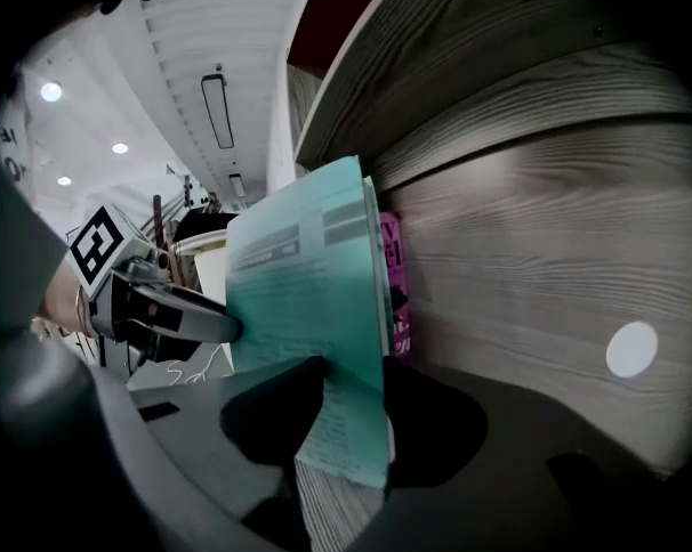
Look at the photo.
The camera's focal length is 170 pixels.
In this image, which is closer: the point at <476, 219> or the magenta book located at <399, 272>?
The point at <476, 219>
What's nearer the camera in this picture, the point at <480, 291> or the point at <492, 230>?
The point at <492, 230>
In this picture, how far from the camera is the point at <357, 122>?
Approximately 5.5 inches
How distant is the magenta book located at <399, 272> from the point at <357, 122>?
Approximately 7.9 inches
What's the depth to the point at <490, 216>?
Approximately 5.1 inches
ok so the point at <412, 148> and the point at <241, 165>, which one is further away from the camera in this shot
The point at <241, 165>
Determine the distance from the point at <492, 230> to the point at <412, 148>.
Approximately 5.1 inches
